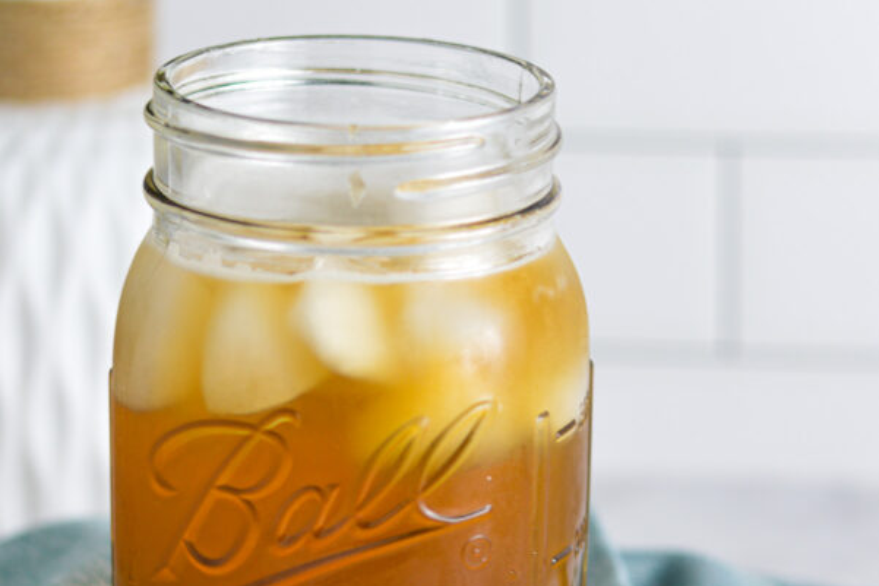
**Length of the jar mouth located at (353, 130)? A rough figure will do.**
around 66 mm

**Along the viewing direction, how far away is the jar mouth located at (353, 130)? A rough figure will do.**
around 435 mm

